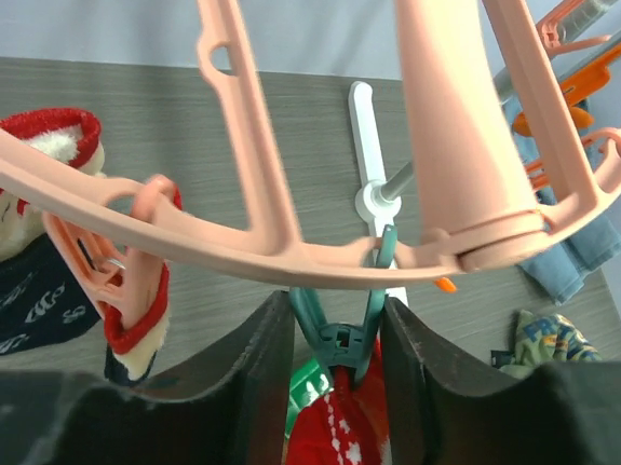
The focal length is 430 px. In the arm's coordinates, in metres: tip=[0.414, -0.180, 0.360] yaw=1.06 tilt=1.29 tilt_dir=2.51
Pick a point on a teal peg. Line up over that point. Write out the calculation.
Teal peg: pixel (340, 336)
Spot straight below the gripper: (337, 302)
Gap right in the image ≈ 0.005 m
Gap up in the image ≈ -0.011 m
Image right, in the arm's axes = (cos(yaw), sin(yaw)) = (cos(1.06), sin(1.06)) = (0.489, 0.872)
Image up, in the arm's axes = (-sin(yaw), cos(yaw)) = (-0.872, 0.489)
Move = gap right · image right + gap up · image up = 0.005 · (0.489, 0.872) + (-0.011) · (-0.872, 0.489) = (0.012, -0.001) m
Target = tip + move = (0.414, -0.180) + (0.012, -0.001) = (0.426, -0.181) m
Distance to move = √(0.012² + (-0.001)²) = 0.012 m
Already lined up (within 0.02 m)? 0.012 < 0.02, so yes
